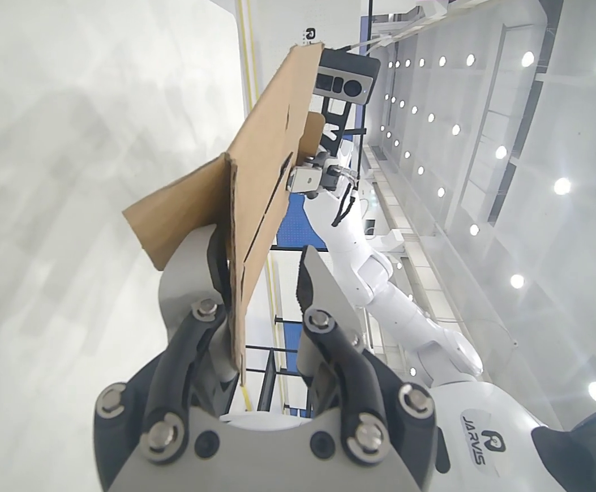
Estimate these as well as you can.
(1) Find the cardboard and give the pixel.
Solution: x=255, y=177
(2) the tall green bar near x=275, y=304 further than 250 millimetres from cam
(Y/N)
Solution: not in the image
